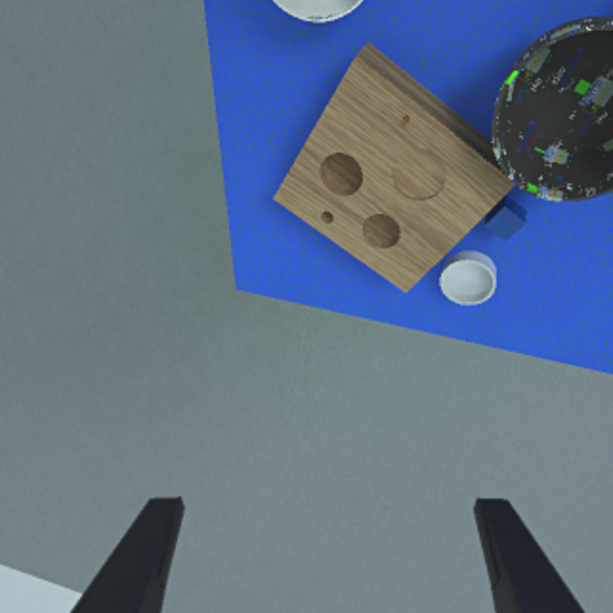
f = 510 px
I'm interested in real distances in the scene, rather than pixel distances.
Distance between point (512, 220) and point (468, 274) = 7.6 cm
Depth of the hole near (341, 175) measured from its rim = 2.2 cm
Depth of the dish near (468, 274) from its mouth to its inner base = 1.2 cm
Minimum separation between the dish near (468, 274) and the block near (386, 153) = 1.6 cm
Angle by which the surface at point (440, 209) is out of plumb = 89 deg
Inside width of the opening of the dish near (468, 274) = 4.6 cm
